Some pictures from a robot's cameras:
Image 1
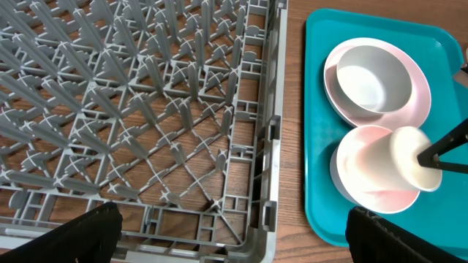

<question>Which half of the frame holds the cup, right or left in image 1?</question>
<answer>right</answer>
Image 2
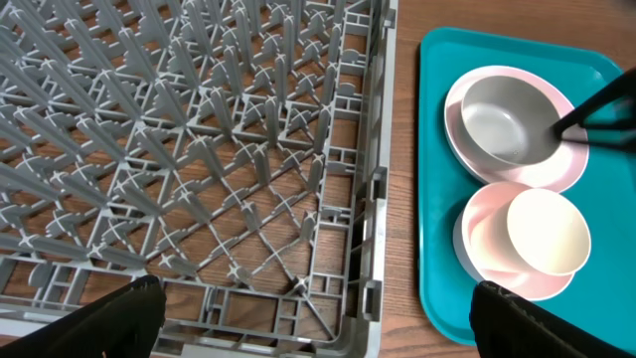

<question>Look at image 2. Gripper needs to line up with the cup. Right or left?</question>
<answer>right</answer>
